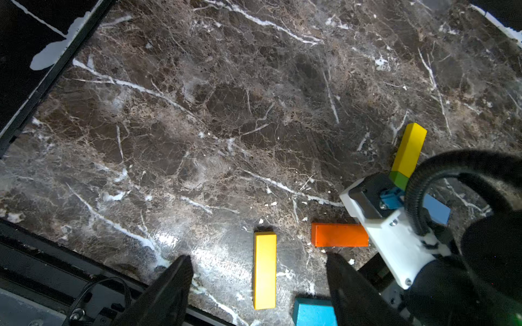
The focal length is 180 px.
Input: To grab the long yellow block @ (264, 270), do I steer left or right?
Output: right
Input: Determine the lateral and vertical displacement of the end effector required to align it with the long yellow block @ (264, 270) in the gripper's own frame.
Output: 1.1 centimeters right and 15.1 centimeters down
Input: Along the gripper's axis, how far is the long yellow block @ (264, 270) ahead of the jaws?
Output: 9.5 centimeters
